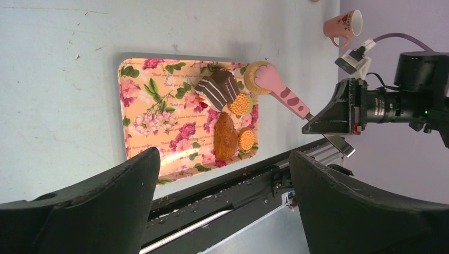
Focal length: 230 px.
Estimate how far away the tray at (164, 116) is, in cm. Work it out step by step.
Actual size ≈ 21.5 cm
Opposite edges: (188, 60), (188, 176)
Size in the image = 176 − 60 = 116 px
Distance from the camera = focal length × actual size / size in the image = 230 × 21.5 / 116 = 42.6 cm
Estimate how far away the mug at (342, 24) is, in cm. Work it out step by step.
Actual size ≈ 7.5 cm
Opposite edges: (339, 15), (349, 40)
Size in the image = √((349 − 339)² + (40 − 15)²) = 27 px
Distance from the camera = focal length × actual size / size in the image = 230 × 7.5 / 27 = 63.9 cm
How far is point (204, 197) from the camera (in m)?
0.477
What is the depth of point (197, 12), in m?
0.420
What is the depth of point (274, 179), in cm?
60.4
